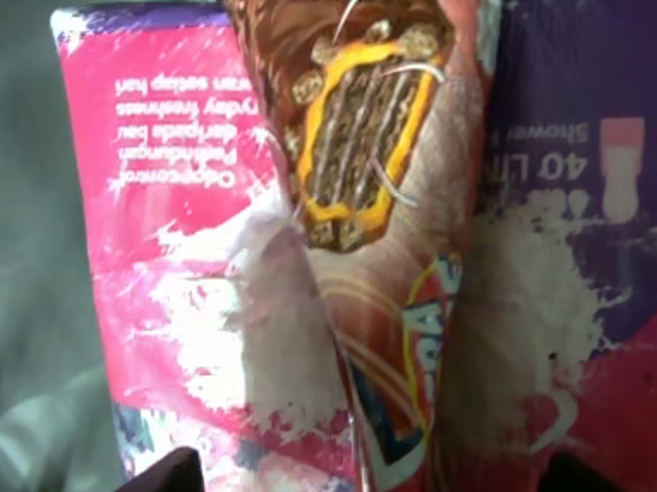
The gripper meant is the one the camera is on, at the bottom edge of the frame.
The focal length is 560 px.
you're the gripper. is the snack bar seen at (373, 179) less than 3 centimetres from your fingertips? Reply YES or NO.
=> NO
